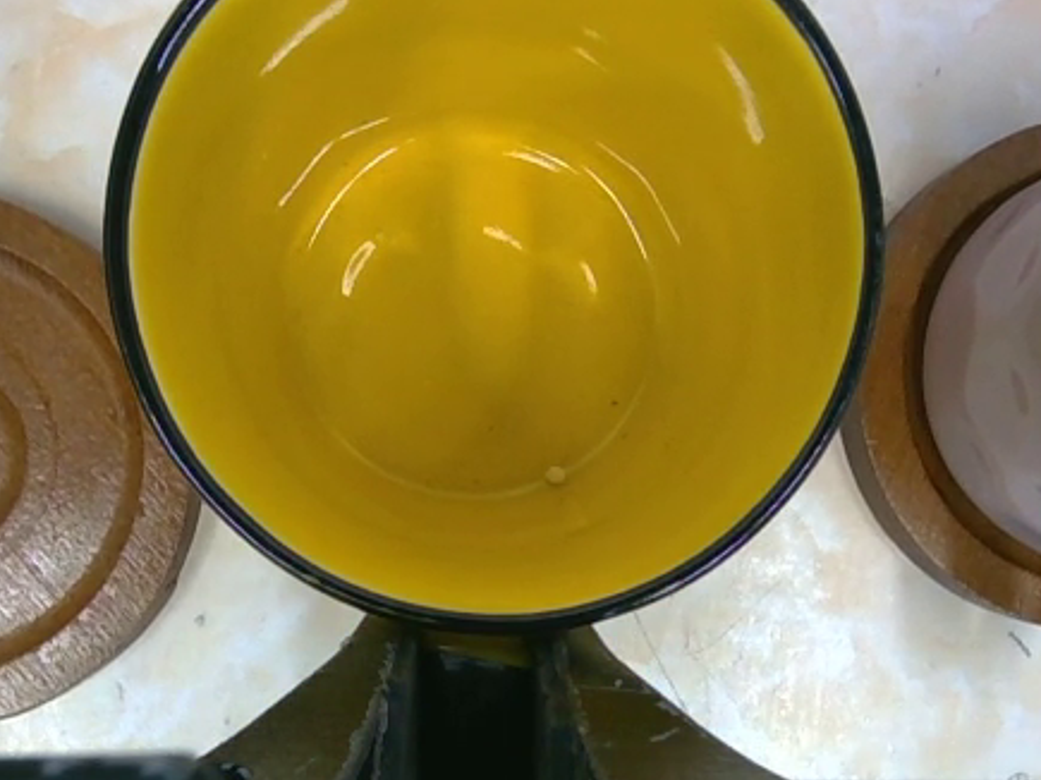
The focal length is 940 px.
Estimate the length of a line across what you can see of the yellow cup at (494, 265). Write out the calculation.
Physical span: about 8.3 cm
Opposite edges: (125, 265), (865, 265)
Span in pixels = 865 - 125 = 740 px
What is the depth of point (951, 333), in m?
0.181
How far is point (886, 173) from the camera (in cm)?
20.3
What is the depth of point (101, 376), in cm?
18.9
